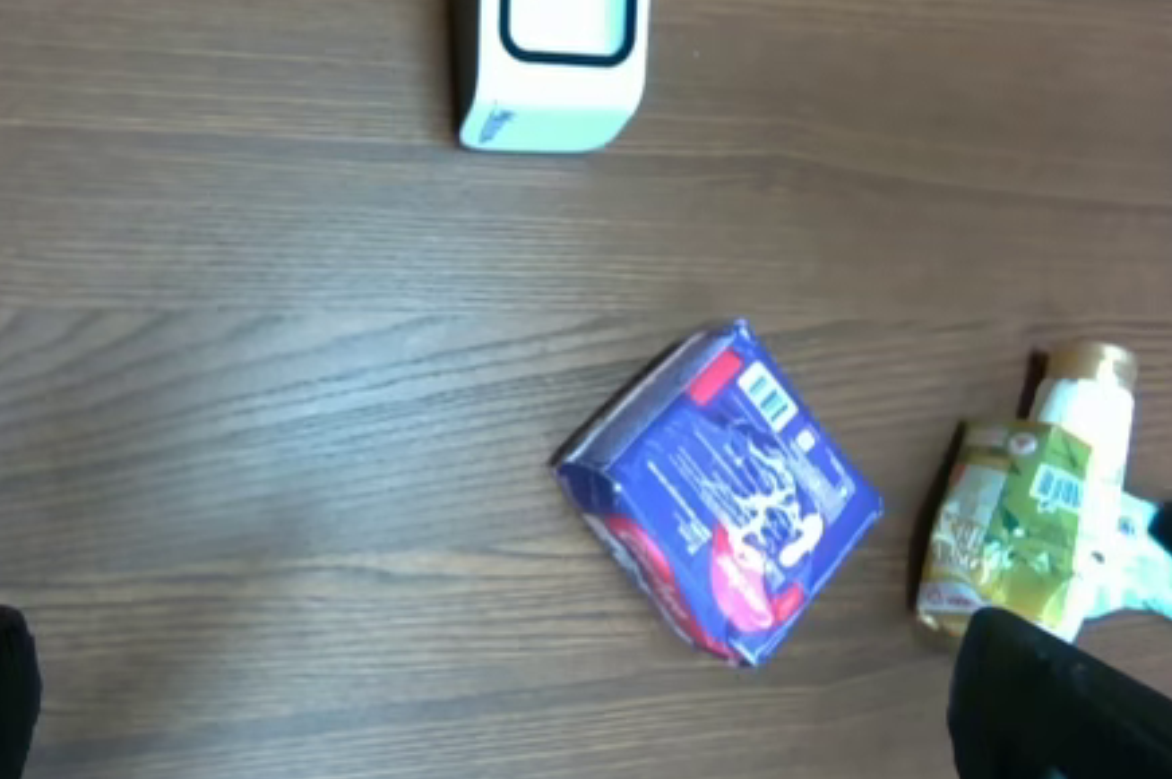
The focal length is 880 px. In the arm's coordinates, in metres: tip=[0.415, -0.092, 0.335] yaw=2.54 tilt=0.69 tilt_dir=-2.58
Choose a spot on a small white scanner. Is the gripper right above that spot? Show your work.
Small white scanner: pixel (549, 14)
Where the gripper would land: (255, 530)
Error right in the picture ≈ 0.122 m
Error up in the picture ≈ 0.249 m
Picture right, in the arm's axes = (cos(yaw), sin(yaw)) = (cos(2.54), sin(2.54)) = (-0.824, 0.566)
Picture up, in the arm's axes = (-sin(yaw), cos(yaw)) = (-0.566, -0.824)
Move = error right × picture right + error up × picture up = 0.122 × (-0.824, 0.566) + 0.249 × (-0.566, -0.824) = (-0.241, -0.136) m
Target = tip + move = (0.415, -0.092) + (-0.241, -0.136) = (0.174, -0.228) m
Length of the move = √((-0.241)² + (-0.136)²) = 0.277 m
Lined up (within 0.02 m)? 0.277 ≥ 0.02, so no
